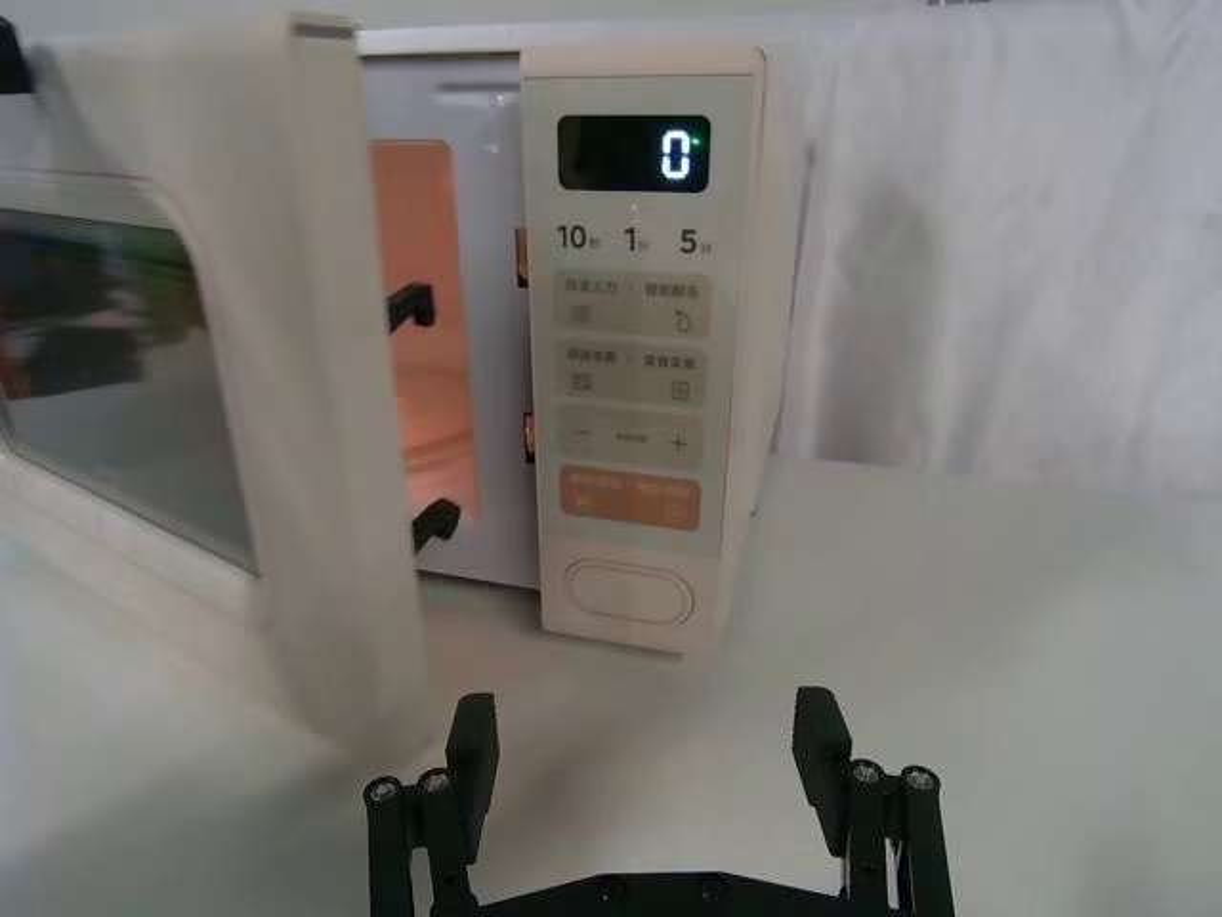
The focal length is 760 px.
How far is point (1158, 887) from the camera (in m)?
0.249
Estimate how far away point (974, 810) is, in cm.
27.5
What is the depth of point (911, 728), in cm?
31.2
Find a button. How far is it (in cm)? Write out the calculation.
Position in the image: (629, 593)
Edge pixels: (565, 581), (693, 603)
Span in the image = sqrt((693 - 565)^2 + (603 - 581)^2) = 130 px
Physical span ≈ 5.7 cm
Distance = focal length * physical span / span in the image = 760 * 5.7 / 130 = 33.3 cm
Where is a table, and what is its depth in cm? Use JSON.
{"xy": [991, 629], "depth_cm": 37.3}
